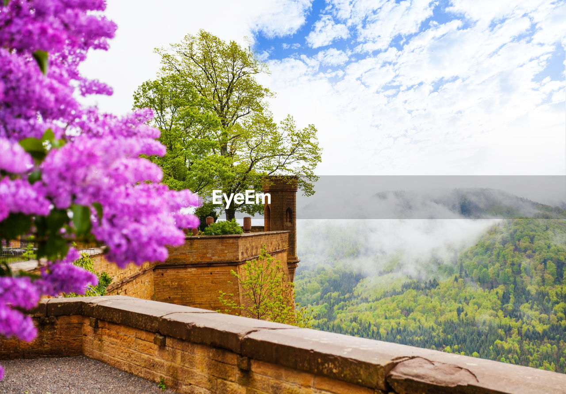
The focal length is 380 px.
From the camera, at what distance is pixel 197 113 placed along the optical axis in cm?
1972

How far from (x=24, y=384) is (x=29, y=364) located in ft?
2.21

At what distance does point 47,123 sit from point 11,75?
174 millimetres

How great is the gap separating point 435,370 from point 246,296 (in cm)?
1415

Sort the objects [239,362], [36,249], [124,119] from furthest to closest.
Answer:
[239,362] > [124,119] > [36,249]

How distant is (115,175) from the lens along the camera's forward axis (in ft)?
3.65

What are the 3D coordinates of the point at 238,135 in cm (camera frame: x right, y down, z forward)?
(-278, -383, 2392)

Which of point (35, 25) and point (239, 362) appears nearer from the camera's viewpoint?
point (35, 25)

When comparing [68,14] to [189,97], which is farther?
[189,97]

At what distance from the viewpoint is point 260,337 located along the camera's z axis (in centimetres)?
353

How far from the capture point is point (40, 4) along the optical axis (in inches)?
49.5

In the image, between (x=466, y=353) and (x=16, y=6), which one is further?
(x=466, y=353)

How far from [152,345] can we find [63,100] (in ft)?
12.6

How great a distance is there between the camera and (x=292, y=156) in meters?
24.5

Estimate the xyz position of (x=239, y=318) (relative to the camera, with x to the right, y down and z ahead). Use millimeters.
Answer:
(-497, 1381, 4367)

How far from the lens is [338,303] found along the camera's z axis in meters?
61.2

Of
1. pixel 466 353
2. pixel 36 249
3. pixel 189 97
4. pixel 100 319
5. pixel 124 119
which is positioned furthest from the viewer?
pixel 466 353

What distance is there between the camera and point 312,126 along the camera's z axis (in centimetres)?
2459

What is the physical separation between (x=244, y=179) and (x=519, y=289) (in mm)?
65591

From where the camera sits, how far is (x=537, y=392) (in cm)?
237

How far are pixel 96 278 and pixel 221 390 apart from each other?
8.53 feet

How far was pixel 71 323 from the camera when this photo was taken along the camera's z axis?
542 centimetres

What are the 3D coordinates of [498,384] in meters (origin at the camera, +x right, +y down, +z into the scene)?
(1.39, 1.21, 2.47)
